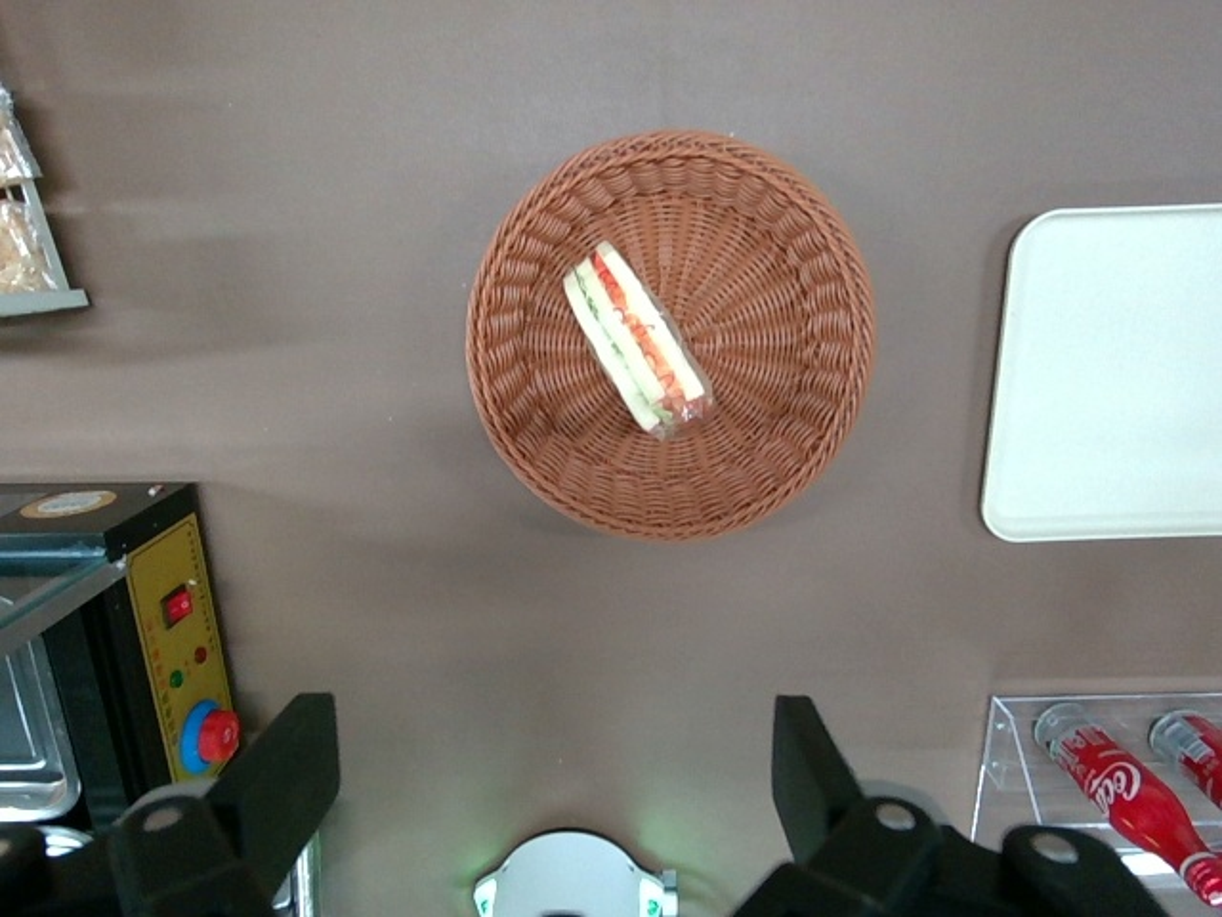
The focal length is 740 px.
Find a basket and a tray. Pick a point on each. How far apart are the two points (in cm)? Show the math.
Basket: at (514, 383), depth: about 56.9 cm
Tray: at (1127, 373), depth: about 58.8 cm
Difference across the image: about 48.7 cm
Depth difference = 58.8 - 56.9 = 1.9 cm
Straight-line distance = sqrt(difference across the image^2 + depth difference^2) = sqrt(48.7^2 + 1.9^2) = 48.7 cm
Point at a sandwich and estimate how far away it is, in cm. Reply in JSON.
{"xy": [634, 339], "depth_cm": 49.4}
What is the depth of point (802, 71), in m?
0.529
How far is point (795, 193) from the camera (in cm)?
49.8
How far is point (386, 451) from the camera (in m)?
0.613
